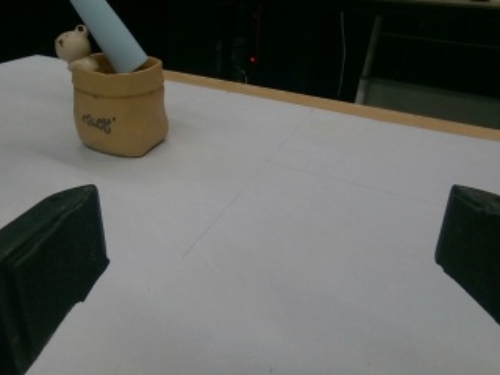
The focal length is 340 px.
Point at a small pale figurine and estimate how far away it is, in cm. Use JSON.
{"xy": [72, 42], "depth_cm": 27.0}
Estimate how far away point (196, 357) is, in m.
0.16
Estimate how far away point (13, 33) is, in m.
1.02
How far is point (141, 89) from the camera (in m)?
0.28
